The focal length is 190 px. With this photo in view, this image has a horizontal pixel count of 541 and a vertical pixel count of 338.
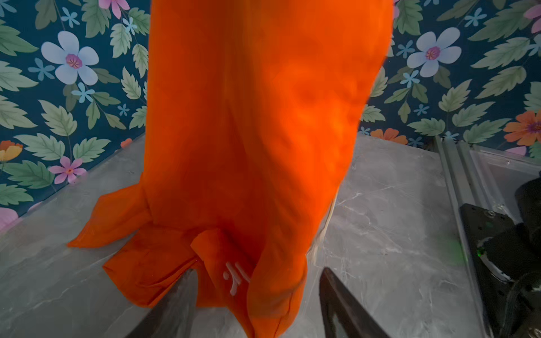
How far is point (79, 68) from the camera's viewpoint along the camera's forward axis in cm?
38.4

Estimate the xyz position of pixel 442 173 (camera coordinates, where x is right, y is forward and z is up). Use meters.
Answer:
(0.406, 0.417, -0.005)

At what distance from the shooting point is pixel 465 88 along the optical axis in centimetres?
42.5

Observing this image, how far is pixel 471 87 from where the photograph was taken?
41.9 centimetres

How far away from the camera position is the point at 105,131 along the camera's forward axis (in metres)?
0.458

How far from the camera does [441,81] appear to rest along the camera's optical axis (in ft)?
1.428

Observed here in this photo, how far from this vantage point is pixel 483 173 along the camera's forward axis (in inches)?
16.10

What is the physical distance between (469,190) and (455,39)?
291 millimetres

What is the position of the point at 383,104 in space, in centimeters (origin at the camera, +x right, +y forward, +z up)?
(33.9, 51.5, 17.2)

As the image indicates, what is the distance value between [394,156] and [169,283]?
1.708ft

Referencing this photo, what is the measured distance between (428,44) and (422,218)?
1.147 ft

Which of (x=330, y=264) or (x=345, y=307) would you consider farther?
(x=330, y=264)

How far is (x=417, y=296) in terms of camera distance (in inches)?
10.39

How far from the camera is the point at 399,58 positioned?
0.443 meters

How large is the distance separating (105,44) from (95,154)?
0.764ft

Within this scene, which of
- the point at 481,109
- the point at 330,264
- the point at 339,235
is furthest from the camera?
the point at 481,109

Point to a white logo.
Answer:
(234, 276)

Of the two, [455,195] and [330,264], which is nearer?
[330,264]
